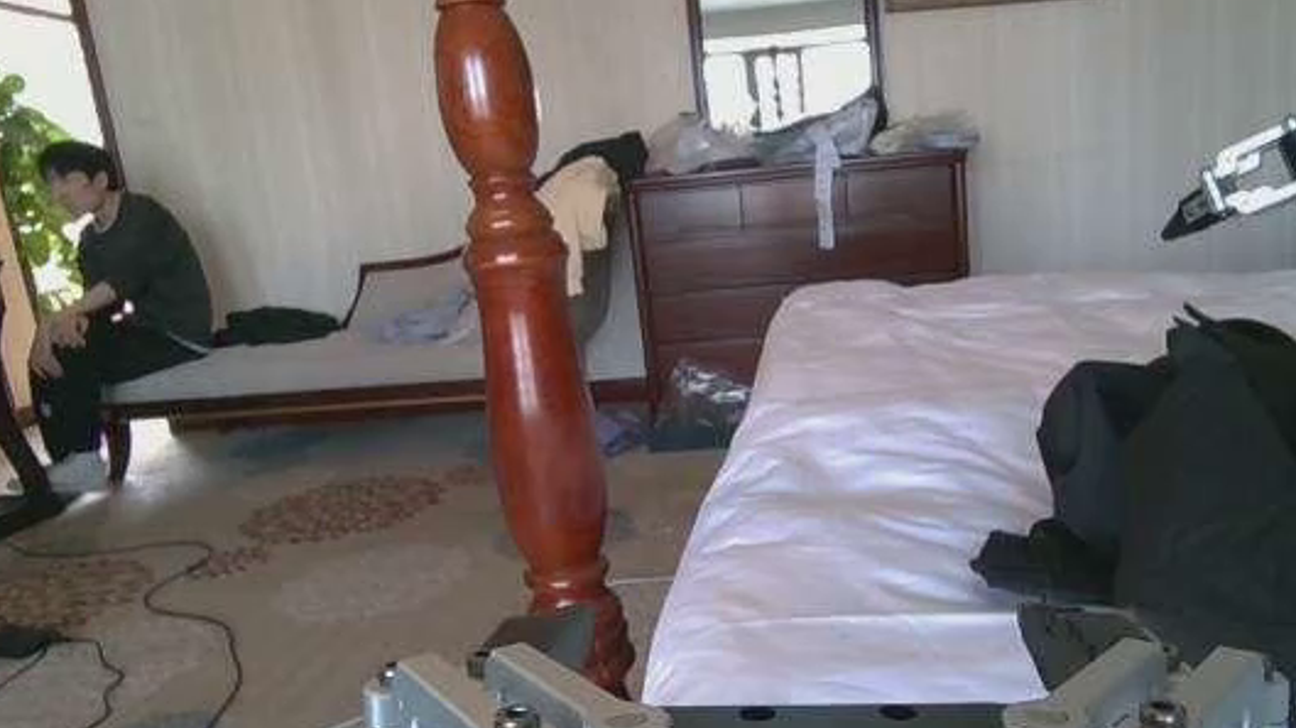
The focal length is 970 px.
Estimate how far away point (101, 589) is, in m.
2.404
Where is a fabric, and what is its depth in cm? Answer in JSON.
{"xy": [145, 258], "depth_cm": 328.1}
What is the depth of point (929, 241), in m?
3.312
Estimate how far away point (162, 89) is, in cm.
386.6
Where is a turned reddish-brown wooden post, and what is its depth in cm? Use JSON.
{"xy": [547, 462], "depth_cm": 83.5}
